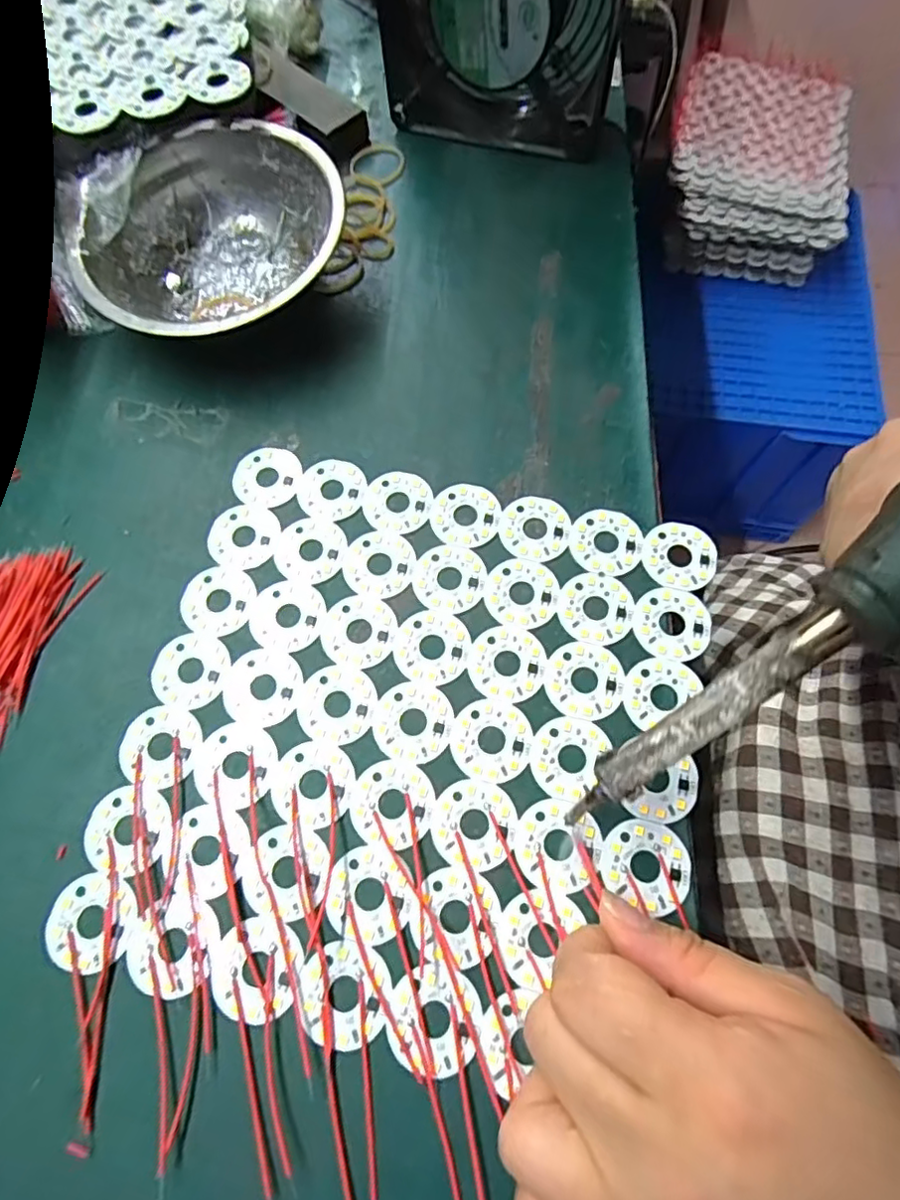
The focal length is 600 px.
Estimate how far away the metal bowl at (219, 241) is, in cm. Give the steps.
Edge pixels: (60, 223), (344, 223)
True size: about 13.8 cm
Size in the image = 344 - 60 = 284 px
Distance = focal length * true size / size in the image = 600 * 13.8 / 284 = 29.2 cm
